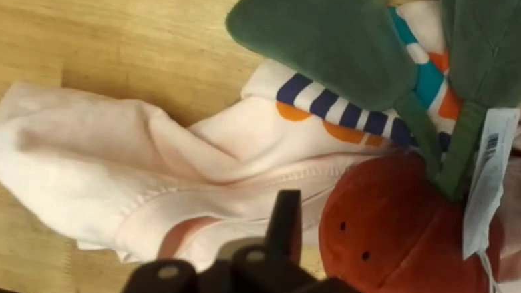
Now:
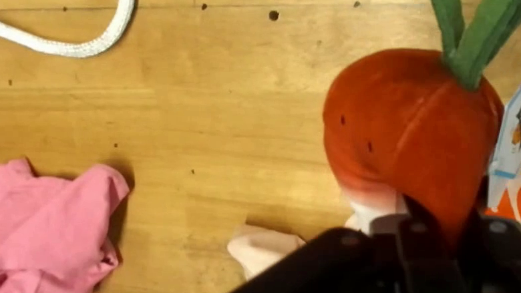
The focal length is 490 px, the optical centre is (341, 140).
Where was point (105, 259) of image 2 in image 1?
out of view
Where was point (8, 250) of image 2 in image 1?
out of view
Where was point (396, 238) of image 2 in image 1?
on the gripper
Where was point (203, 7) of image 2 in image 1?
out of view
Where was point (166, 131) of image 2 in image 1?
out of view
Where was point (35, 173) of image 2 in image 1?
out of view
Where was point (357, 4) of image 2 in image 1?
out of view
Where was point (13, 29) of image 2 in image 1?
out of view
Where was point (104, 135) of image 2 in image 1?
out of view
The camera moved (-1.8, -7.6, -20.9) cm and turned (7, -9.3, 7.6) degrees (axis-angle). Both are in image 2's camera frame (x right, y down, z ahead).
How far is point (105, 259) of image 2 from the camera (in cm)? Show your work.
Match in image 1: out of view, so can't triangulate
Estimated depth ~ 53.8 cm
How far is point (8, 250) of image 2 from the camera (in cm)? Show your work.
Match in image 1: out of view, so can't triangulate
Estimated depth ~ 47.5 cm
